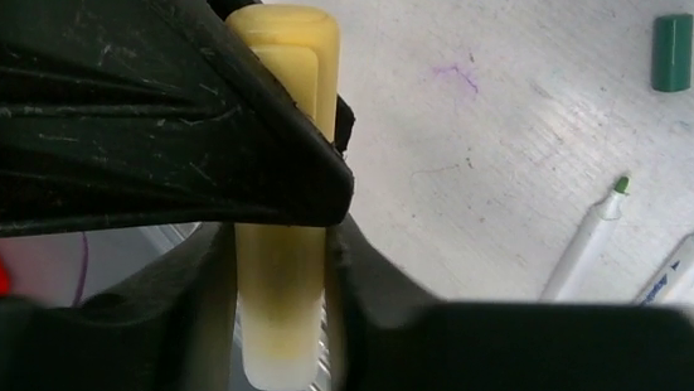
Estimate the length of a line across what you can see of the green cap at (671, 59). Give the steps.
Physical size ~ 3.0 cm
Opposite edges: (670, 91), (673, 14)
Apparent size = sqrt((673 - 670)**2 + (91 - 14)**2) = 77 px
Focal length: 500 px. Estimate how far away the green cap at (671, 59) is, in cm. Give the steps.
Depth = focal length * physical size / apparent size = 500 * 3.0 / 77 = 19.5 cm
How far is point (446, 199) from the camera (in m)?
0.28
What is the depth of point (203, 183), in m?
0.09
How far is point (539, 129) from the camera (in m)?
0.24
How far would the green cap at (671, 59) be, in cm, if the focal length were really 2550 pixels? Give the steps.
Depth = focal length * physical size / apparent size = 2550 * 3.0 / 77 = 99.4 cm
